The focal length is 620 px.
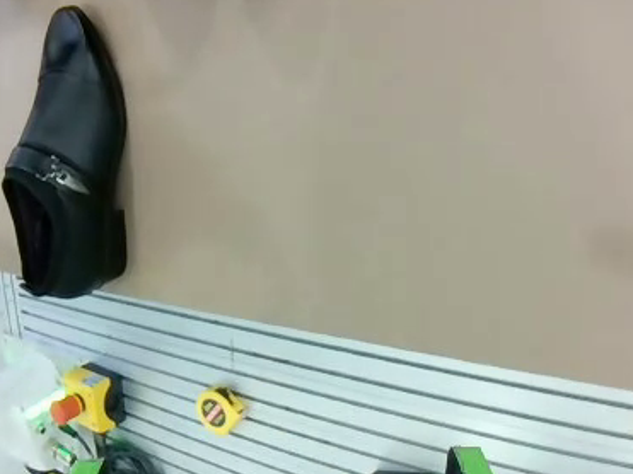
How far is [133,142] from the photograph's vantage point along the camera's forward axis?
549mm

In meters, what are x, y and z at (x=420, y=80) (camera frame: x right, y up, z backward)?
(0.070, 0.105, -0.402)

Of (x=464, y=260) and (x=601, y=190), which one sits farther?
(x=464, y=260)

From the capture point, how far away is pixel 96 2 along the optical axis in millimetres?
539

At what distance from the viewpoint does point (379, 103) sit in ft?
1.380

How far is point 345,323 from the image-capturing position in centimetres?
47.3

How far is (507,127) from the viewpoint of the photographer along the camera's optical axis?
37.9 centimetres

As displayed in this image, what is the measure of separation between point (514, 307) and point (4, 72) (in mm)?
594

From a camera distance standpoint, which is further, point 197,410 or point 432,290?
point 197,410

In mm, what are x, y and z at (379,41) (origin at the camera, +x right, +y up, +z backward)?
(44, 134, -410)

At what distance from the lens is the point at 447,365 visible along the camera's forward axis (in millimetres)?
585

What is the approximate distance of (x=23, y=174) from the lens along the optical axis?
501mm

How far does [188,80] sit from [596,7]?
0.324 metres

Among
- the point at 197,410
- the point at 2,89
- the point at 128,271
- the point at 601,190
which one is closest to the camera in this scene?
the point at 601,190

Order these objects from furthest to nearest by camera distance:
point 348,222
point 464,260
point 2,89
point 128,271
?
point 2,89
point 128,271
point 348,222
point 464,260

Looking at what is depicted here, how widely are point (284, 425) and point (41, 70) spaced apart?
47.9 cm

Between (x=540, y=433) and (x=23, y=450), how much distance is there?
0.764 metres

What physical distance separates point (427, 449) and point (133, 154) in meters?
0.417

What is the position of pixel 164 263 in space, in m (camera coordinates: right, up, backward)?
(-0.140, -0.024, -0.561)

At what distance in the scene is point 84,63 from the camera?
51.9 cm

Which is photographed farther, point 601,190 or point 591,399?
point 591,399

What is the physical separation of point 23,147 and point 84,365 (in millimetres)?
477

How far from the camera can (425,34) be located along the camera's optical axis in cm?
39.3
